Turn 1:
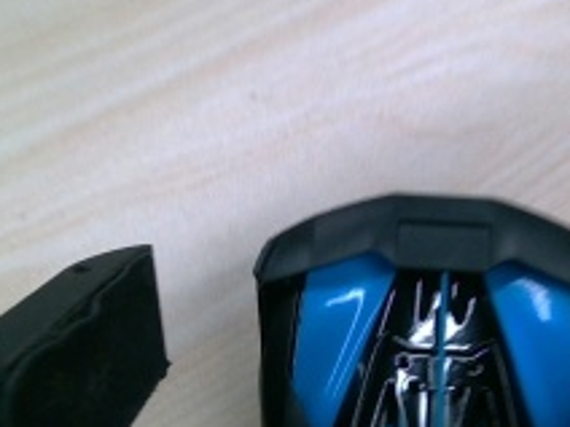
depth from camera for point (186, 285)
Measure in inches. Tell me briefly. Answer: Estimated at 5.7 inches.
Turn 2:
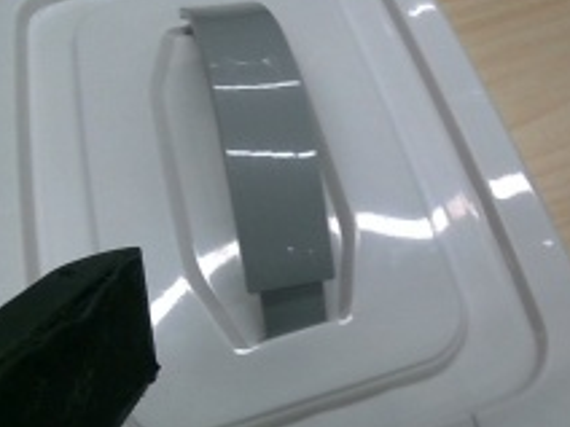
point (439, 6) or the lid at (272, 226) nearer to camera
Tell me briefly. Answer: The lid at (272, 226), by the look of it.
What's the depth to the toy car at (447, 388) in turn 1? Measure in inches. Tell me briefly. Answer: Looks like 3.8 inches.
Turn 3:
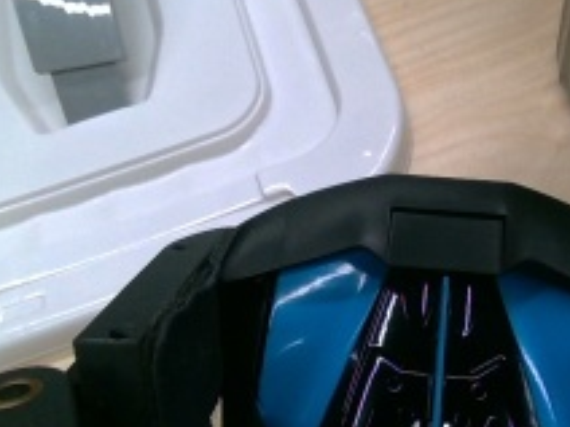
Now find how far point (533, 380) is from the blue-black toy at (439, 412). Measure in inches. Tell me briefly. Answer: approx 0.5 inches
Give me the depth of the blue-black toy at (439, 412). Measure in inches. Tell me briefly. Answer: Looks like 2.8 inches.
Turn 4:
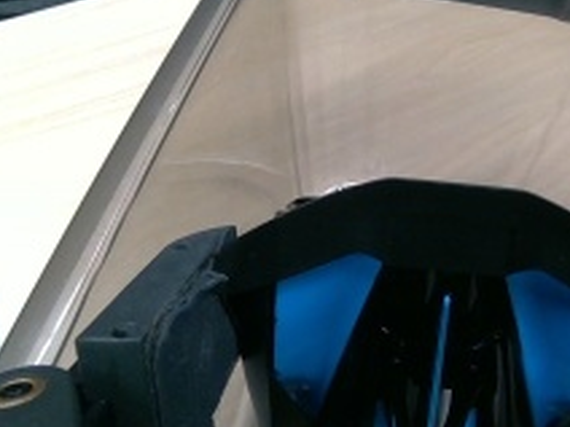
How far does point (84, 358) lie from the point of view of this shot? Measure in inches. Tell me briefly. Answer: The camera is 2.7 inches from point (84, 358).
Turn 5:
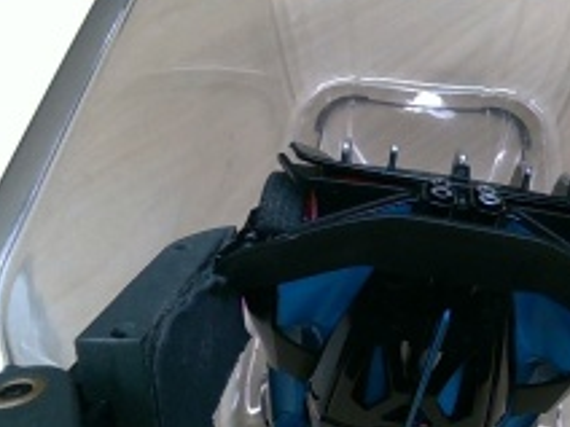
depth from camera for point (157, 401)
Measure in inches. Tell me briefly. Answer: Close to 2.8 inches.
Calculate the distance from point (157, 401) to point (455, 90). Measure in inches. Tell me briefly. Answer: roughly 10.3 inches
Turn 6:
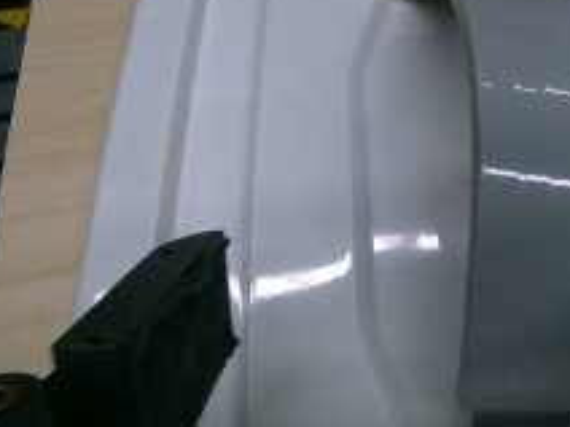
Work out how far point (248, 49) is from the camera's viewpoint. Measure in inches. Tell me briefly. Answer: The depth is 6.4 inches.
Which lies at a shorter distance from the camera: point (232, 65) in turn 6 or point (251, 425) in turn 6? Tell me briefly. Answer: Point (251, 425) in turn 6 is nearer.
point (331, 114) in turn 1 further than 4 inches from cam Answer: yes
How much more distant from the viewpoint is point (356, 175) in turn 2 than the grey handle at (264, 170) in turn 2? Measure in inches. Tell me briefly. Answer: Depth difference is 1.4 inches.
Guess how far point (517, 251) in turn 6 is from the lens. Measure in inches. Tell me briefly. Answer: Approximately 3.4 inches.
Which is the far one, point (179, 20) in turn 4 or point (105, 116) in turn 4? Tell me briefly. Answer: I'd go with point (179, 20) in turn 4.
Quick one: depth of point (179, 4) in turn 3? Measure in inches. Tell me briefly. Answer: Its depth is about 7.6 inches.
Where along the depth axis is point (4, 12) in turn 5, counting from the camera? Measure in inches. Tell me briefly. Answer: 14.6 inches.
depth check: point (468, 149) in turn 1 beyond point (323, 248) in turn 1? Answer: yes
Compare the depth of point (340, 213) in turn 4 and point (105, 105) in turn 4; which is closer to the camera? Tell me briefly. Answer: That would be point (340, 213) in turn 4.
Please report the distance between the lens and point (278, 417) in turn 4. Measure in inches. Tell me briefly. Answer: Maybe 3.5 inches.
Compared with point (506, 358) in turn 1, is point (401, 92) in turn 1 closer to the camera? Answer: no
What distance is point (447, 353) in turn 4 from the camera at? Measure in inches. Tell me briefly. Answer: Close to 3.4 inches.
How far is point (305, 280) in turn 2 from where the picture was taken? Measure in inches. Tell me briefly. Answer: Point (305, 280) in turn 2 sits about 6.2 inches away.
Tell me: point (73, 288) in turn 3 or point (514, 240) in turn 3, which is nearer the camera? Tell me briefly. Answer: The closer one is point (514, 240) in turn 3.
